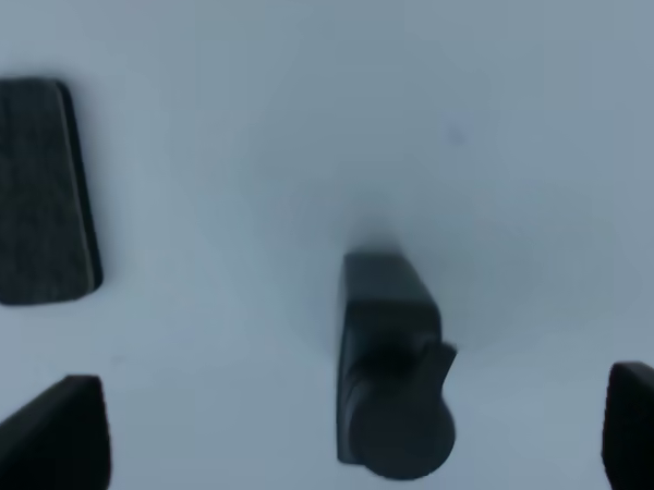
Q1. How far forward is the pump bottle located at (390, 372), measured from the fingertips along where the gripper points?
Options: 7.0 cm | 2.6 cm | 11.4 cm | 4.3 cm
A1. 7.0 cm

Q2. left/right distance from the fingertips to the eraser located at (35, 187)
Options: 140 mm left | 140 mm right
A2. 140 mm left

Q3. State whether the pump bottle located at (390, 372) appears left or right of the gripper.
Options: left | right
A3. right

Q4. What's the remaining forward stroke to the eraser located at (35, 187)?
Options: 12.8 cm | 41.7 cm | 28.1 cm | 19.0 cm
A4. 19.0 cm

